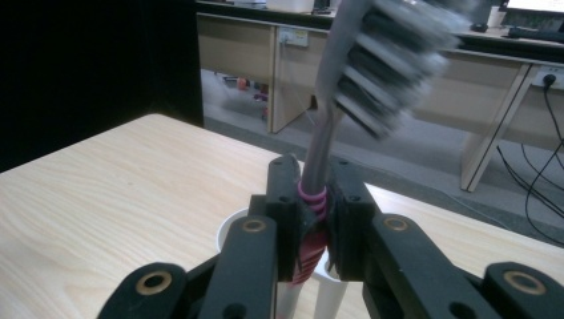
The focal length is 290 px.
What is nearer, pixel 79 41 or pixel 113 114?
pixel 79 41

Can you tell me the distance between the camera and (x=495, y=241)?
0.381 metres

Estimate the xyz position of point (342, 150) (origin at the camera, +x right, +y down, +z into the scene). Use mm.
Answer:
(376, -55, 1791)

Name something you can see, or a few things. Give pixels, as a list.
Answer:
- toothbrush [329,142]

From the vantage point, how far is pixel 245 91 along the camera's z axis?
8.225 ft

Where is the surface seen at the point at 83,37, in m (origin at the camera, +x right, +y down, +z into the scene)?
(-0.782, -0.481, 1.130)

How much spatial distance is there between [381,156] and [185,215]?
156.0 cm

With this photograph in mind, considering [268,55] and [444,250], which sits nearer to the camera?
[444,250]

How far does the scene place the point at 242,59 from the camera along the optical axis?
1.754 meters

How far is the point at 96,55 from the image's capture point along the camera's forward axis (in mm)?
1188

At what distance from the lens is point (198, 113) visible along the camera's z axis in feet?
4.893

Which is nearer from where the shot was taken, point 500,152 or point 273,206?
point 273,206

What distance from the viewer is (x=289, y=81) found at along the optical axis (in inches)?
66.44

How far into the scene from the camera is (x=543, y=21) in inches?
51.18

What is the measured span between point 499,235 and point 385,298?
0.428m

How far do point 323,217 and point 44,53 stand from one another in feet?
4.423

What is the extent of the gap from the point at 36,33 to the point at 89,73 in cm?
21.3

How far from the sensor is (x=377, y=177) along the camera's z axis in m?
1.584
